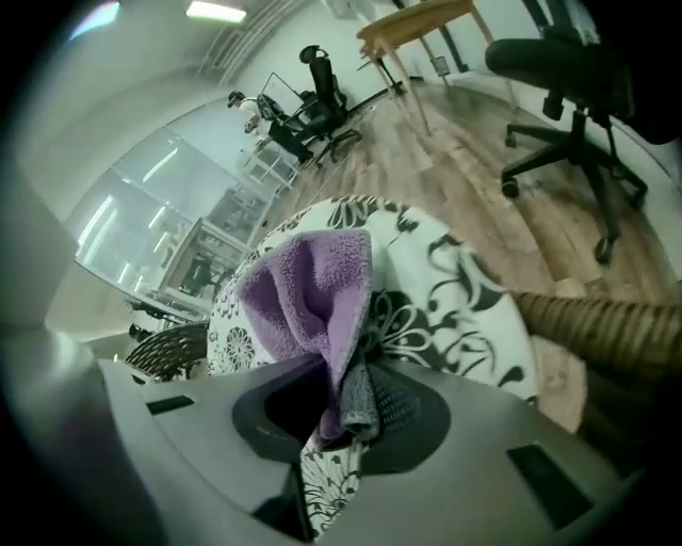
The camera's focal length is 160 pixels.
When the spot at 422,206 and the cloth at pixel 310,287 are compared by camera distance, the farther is the spot at 422,206.
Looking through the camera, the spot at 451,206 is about 0.522 m away.
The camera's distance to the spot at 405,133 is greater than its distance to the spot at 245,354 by 0.794 m.
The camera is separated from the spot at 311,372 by 0.061 m.
